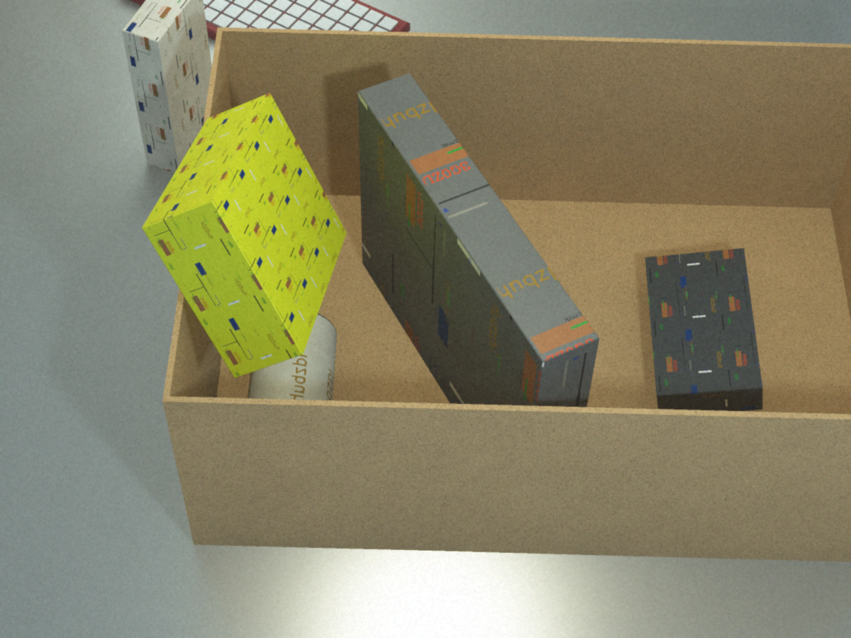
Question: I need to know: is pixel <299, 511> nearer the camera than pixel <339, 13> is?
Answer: Yes

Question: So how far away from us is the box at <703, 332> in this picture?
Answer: 1.39 m

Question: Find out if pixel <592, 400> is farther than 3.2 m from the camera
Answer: No

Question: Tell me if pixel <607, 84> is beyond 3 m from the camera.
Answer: No

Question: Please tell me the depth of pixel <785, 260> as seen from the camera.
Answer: 1.50 m

